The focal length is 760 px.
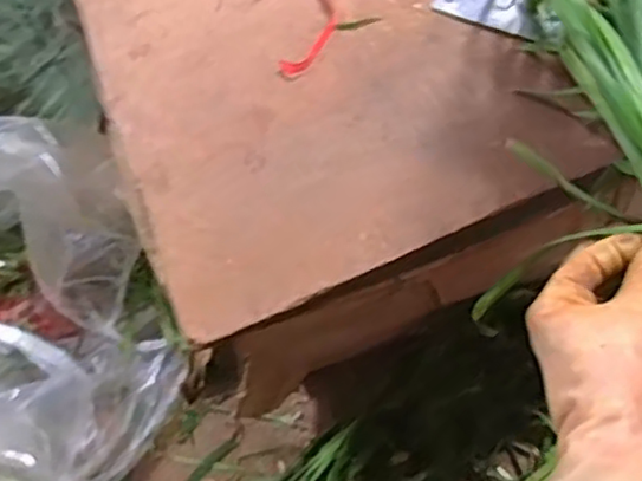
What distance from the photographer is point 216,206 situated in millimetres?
624

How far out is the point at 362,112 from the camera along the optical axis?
2.092 feet

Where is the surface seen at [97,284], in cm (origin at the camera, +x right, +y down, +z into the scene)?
(-24.0, 4.8, 92.6)

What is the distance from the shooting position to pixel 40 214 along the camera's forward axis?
33.92 inches

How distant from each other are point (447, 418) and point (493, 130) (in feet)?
1.224

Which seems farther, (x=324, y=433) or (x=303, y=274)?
(x=324, y=433)

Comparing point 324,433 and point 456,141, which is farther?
point 324,433

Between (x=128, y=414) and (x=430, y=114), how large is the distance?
0.525 metres

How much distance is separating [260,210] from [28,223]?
0.372 metres

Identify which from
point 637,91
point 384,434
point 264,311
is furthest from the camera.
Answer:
point 384,434

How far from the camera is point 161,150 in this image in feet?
2.148

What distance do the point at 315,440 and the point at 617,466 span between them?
0.566 metres

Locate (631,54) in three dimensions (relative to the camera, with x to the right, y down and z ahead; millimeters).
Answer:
(184, -110, 424)

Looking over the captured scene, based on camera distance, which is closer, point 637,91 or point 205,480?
point 637,91

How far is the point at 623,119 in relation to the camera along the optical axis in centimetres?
41.8

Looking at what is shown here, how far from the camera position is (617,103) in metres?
0.416

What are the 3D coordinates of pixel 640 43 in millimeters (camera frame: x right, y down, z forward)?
(189, -117, 422)

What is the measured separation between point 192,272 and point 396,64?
24.0 centimetres

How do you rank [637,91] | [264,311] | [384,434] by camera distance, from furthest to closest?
[384,434], [264,311], [637,91]

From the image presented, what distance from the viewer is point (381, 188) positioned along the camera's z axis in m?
0.606

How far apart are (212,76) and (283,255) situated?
0.188m

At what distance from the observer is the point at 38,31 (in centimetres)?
92.2

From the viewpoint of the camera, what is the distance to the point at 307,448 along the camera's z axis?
87.5cm
